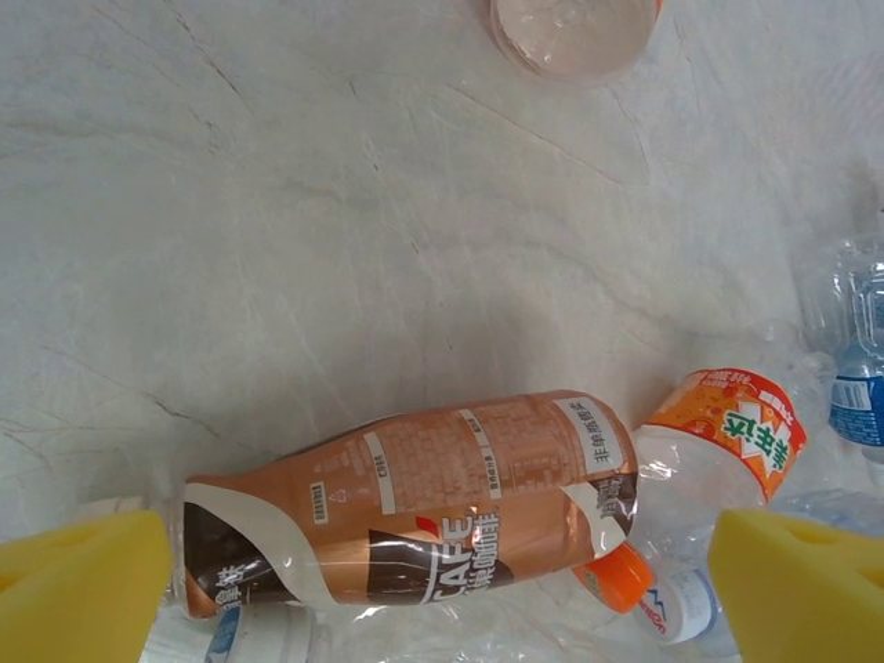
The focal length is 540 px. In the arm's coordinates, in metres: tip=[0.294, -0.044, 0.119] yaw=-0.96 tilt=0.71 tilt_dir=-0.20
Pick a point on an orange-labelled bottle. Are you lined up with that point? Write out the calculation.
Orange-labelled bottle: at (727, 434)
Where the gripper would land, going straight down: (306, 464)
Offset right in the picture ≈ 0.168 m
Offset up in the picture ≈ -0.006 m, after correcting for the viewing angle (in raw pixels, the point is above the landing spot)
Picture right, in the arm's axes = (cos(yaw), sin(yaw)) = (cos(-0.96), sin(-0.96)) = (0.574, -0.819)
Picture up, in the arm's axes = (-sin(yaw), cos(yaw)) = (0.819, 0.574)
Move = offset right × picture right + offset up × picture up = 0.168 × (0.574, -0.819) + (-0.006) × (0.819, 0.574) = (0.092, -0.141) m
Goal = tip + move = (0.294, -0.044) + (0.092, -0.141) = (0.386, -0.185) m
Length of the move = √(0.092² + (-0.141)²) = 0.168 m
Lined up (within 0.02 m)? 0.168 ≥ 0.02, so no
